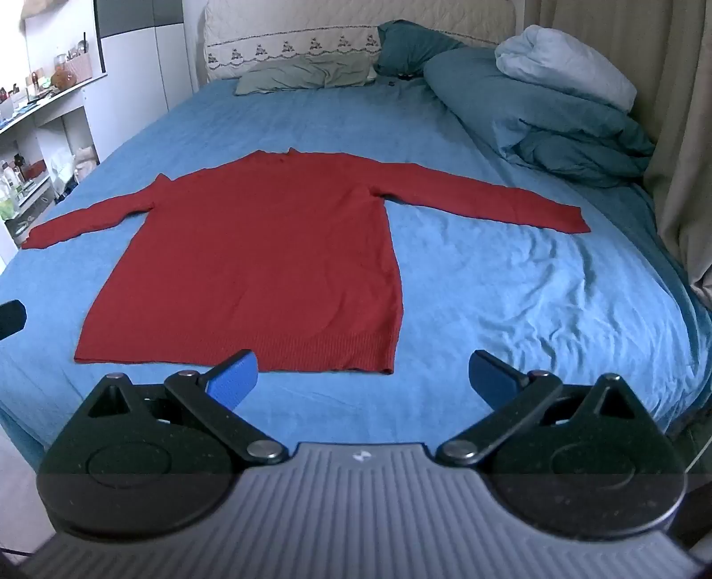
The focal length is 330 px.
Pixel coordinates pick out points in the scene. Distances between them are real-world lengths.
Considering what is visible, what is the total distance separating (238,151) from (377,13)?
128.6 centimetres

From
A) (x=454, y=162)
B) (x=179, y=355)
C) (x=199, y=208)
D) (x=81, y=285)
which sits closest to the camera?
(x=179, y=355)

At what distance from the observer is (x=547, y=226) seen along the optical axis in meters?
0.550

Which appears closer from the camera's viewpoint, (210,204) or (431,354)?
(431,354)

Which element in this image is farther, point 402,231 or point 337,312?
point 402,231

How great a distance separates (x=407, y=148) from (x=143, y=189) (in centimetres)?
68.4

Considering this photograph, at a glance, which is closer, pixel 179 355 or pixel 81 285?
pixel 179 355

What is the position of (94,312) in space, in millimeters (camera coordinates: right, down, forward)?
(-417, 50, 391)

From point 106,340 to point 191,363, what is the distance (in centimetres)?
15.5

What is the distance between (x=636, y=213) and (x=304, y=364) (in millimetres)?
824

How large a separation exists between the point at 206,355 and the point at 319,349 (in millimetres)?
140

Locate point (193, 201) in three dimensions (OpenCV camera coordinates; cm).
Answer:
(-35.3, -16.8, 61.9)

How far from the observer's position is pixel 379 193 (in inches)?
25.07

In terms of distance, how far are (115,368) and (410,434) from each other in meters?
0.372

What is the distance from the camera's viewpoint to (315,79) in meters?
1.303

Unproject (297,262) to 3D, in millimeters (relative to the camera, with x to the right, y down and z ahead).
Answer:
(-94, -28, 485)

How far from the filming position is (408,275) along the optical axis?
46.9 cm

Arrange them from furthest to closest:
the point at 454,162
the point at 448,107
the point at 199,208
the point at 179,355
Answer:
1. the point at 448,107
2. the point at 454,162
3. the point at 199,208
4. the point at 179,355

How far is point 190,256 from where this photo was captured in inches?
19.40

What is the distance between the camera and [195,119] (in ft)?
3.631

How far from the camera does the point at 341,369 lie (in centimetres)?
35.4

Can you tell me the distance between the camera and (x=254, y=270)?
18.55 inches

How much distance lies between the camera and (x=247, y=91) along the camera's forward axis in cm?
130.6
